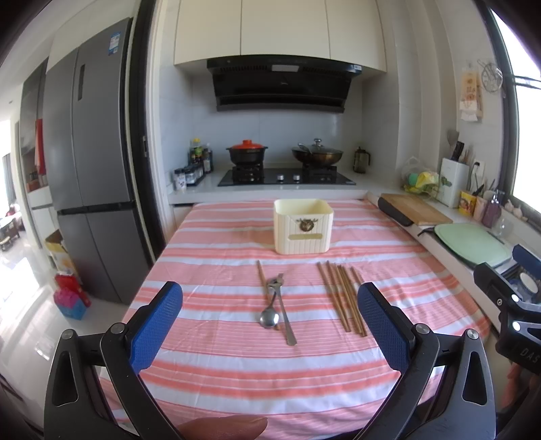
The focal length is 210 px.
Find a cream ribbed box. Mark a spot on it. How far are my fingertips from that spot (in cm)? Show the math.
Where the fingertips would meet: pixel (268, 278), depth ≈ 13.1 cm
Cream ribbed box: pixel (303, 222), depth ≈ 55.6 cm
Ahead = object depth - fingertip depth = 55.6 - 13.1 = 42.5 cm
Right of the fingertips ≈ 9.3 cm
Down from the fingertips ≈ -4.0 cm
Total distance = sqrt(ahead^2 + right^2 + down^2) = sqrt(42.5^2 + 9.3^2 + (-4.0)^2) = 43.7 cm
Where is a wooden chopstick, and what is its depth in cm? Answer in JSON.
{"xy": [327, 284], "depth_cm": 47.7}
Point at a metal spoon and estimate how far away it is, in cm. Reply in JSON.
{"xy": [269, 316], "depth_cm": 38.5}
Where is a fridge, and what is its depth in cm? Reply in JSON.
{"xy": [102, 228], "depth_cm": 96.4}
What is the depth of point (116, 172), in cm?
83.7
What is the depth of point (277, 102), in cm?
123.9
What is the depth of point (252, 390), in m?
0.248
